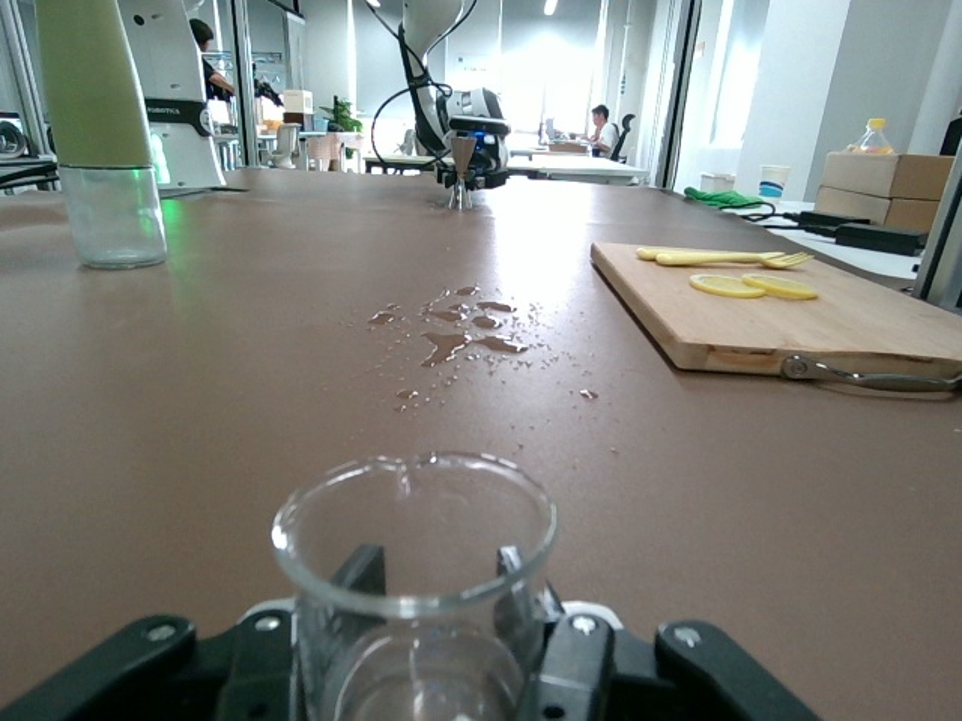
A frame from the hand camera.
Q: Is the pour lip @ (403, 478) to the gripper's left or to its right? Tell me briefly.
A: To reach the pour lip @ (403, 478), the hand has to go left.
